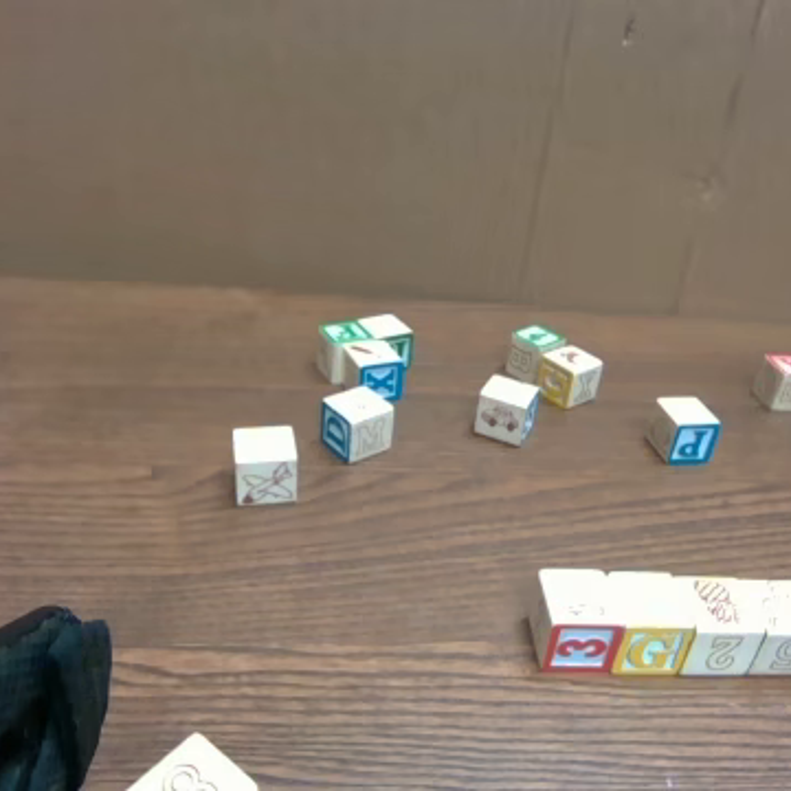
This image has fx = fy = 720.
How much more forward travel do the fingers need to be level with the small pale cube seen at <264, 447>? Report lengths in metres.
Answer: 0.247 metres.
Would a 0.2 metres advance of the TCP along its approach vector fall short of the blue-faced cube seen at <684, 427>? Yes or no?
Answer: Yes.
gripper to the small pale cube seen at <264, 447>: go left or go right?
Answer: Left.
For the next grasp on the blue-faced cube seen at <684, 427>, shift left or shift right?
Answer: Right.
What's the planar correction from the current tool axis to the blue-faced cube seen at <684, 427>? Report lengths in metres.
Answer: Right: 0.151 metres / down: 0.134 metres.
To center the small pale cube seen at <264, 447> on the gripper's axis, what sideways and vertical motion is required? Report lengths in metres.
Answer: Left: 0.087 metres / down: 0.111 metres.
